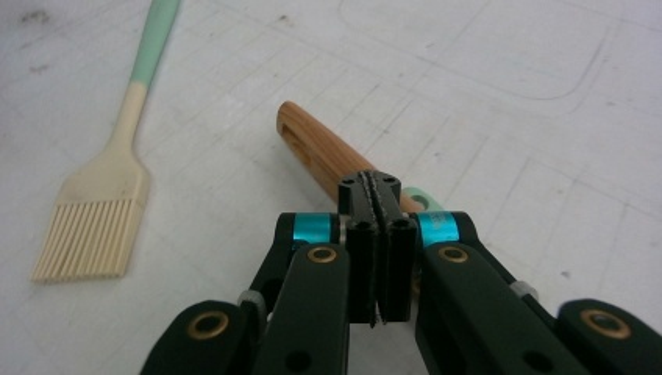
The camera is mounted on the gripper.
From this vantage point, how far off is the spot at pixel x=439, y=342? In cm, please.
6.4
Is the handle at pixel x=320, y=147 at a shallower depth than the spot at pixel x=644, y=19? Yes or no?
yes
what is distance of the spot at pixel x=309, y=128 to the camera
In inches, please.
5.0
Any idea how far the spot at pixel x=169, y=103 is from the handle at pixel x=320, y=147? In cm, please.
9.5
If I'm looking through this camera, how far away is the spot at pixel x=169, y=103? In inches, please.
6.6
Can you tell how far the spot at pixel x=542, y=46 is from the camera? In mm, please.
184
